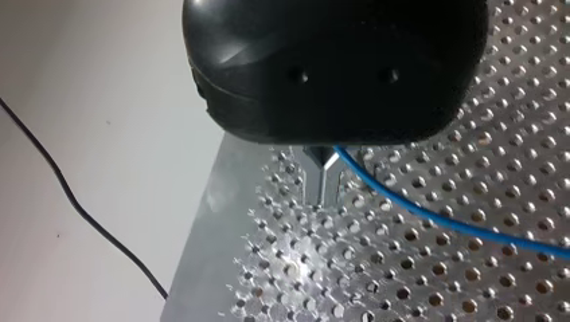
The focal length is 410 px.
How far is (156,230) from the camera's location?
356mm

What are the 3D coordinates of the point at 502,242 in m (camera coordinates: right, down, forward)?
(0.136, 0.044, 0.263)

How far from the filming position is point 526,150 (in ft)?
0.935

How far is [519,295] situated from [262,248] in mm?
175

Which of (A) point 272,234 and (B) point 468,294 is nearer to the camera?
(B) point 468,294

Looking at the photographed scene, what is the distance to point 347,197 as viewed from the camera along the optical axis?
310 mm

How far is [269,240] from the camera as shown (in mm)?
316

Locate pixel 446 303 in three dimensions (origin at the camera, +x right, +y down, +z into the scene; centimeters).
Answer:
(10.0, 8.3, 26.2)

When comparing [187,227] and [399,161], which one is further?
[187,227]

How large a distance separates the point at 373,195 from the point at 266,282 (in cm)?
10.3

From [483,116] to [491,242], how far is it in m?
0.095

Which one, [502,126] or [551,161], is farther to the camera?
[502,126]

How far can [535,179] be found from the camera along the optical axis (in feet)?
0.904

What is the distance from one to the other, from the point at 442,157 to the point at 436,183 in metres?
0.021

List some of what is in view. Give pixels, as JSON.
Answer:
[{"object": "thin black wire", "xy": [69, 195]}]

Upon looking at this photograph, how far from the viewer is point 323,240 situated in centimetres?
30.4

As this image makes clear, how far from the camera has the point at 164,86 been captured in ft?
1.405

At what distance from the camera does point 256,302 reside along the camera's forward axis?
30.0cm
